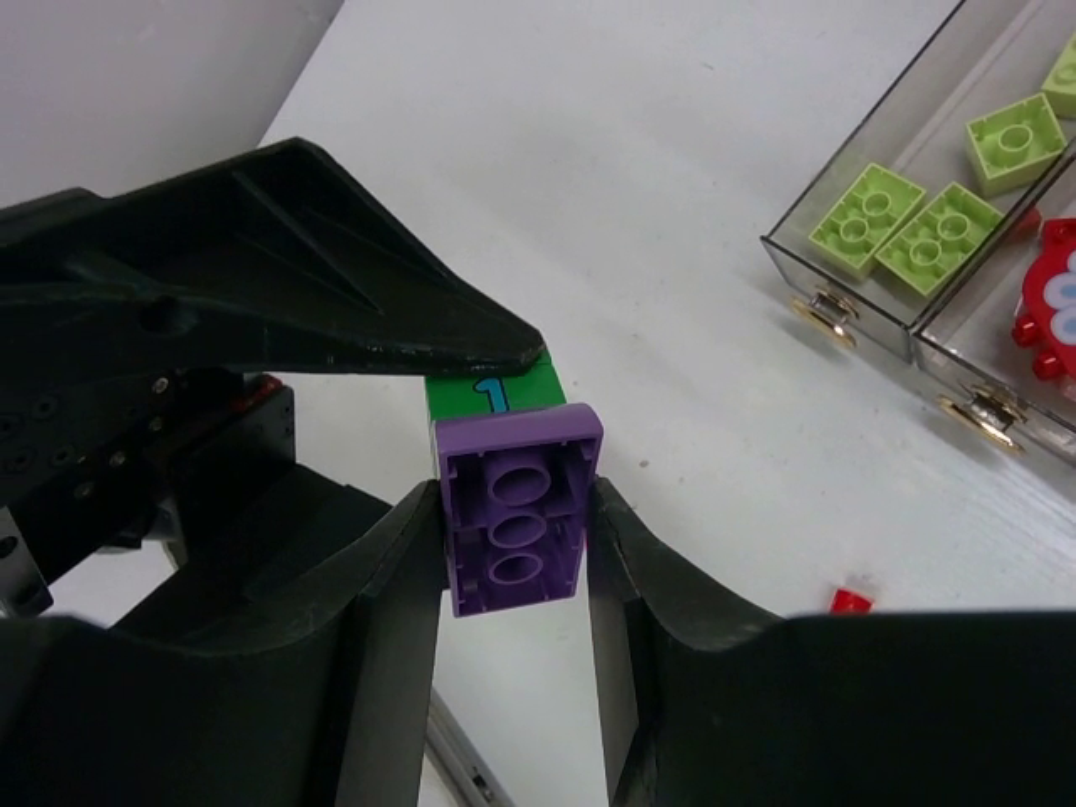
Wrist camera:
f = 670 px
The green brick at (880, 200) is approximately 3.0 cm in width.
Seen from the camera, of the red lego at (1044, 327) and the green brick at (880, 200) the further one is the green brick.
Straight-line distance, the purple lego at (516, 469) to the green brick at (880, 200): 28.2 cm.
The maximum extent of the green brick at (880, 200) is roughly 5.2 cm.
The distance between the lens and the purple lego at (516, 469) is 14.1 cm.
